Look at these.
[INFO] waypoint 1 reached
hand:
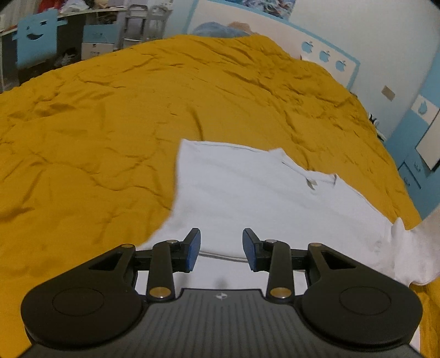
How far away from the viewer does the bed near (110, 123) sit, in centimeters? The camera is 37 centimeters from the bed near (110, 123).
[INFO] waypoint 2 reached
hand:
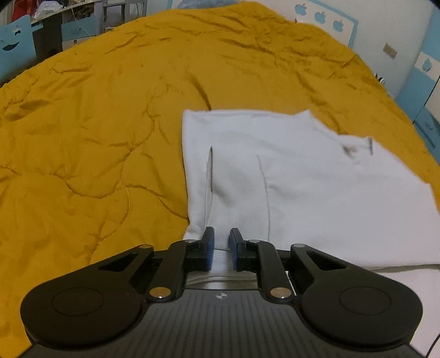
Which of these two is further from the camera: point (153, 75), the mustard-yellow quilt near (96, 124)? Point (153, 75) is the farther one.
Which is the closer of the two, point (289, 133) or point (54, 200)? Point (54, 200) is nearer.
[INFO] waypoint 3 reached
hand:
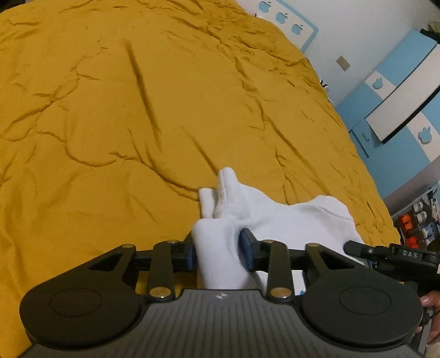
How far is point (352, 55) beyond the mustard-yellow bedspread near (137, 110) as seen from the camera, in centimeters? 120 centimeters.
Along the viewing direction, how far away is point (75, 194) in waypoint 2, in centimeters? 17 centimeters from the camera.
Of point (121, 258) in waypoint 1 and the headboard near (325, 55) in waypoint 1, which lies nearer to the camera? The nearer one is point (121, 258) in waypoint 1.
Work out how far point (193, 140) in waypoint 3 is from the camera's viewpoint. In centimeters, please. Depth: 25 centimeters.
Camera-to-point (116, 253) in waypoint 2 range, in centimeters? It's about 15 centimeters away.
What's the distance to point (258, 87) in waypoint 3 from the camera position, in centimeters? Close to 50 centimeters.
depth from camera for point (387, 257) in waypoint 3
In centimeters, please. Roughly 23 centimeters from the viewpoint.
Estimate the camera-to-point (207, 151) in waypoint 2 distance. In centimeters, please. About 23 centimeters from the camera.
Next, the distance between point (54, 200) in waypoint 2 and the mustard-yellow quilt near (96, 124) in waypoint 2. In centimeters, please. I get 13 centimeters.
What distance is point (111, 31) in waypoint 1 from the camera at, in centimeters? The depth is 123 centimeters.
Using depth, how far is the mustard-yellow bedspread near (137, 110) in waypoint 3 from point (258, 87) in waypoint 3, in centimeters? About 38 centimeters apart.
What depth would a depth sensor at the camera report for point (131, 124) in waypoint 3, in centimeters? Close to 21 centimeters.
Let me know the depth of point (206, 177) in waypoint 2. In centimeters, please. The depth is 21 centimeters.
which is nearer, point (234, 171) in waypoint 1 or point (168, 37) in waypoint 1 Point (234, 171) in waypoint 1 is closer.
